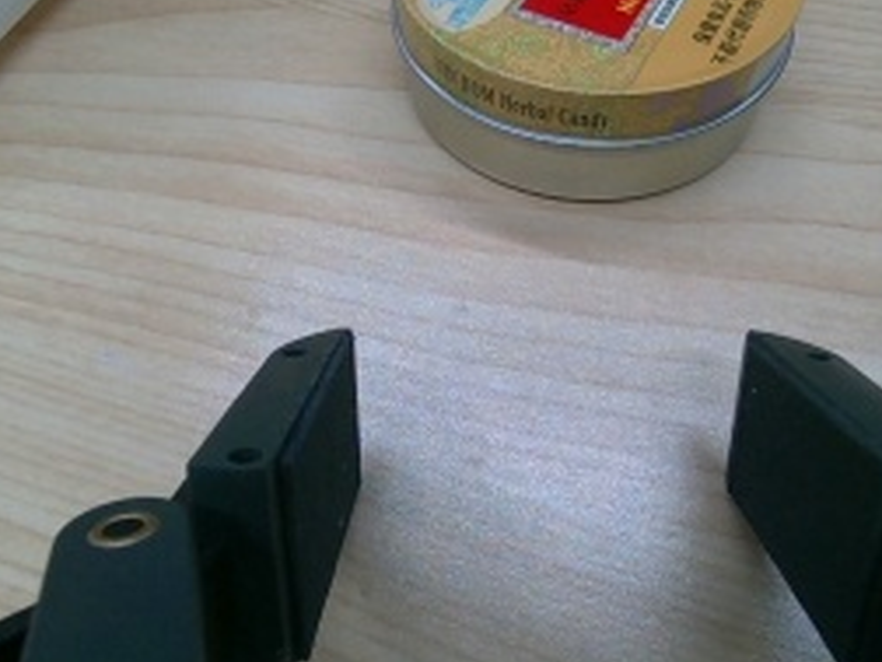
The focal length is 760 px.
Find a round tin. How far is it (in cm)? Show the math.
Location: (596, 54)
Edges: (411, 71), (778, 71)
Size in the image = 778 − 411 = 367 px
Actual size ≈ 6.0 cm
Distance from the camera = focal length × actual size / size in the image = 760 × 6.0 / 367 = 12.4 cm
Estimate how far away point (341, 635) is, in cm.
9.8
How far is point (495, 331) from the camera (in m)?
0.121
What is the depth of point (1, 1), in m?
0.144
